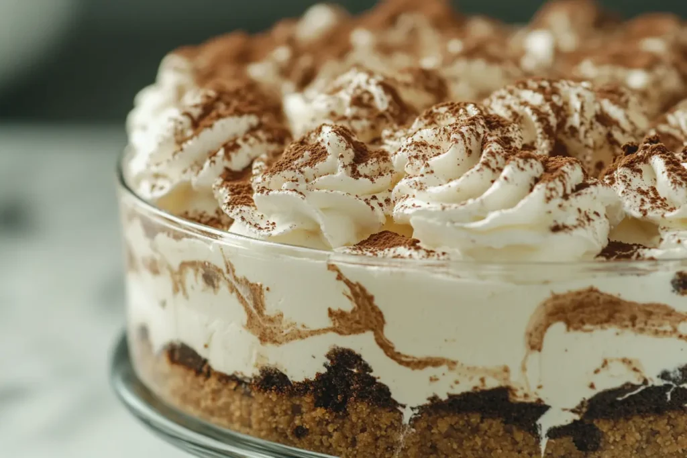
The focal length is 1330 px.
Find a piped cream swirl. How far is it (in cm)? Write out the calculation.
Location: (496, 192)
Opposite edges: (395, 155), (607, 231)
Apparent span = sqrt((607 - 395)^2 + (231 - 155)^2) = 225 px
Real span: about 5.0 cm
Distance from the camera = focal length * real span / apparent span = 1330 * 5.0 / 225 = 29.6 cm
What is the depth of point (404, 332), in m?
0.29
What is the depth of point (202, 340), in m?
0.33
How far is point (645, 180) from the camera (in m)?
0.31
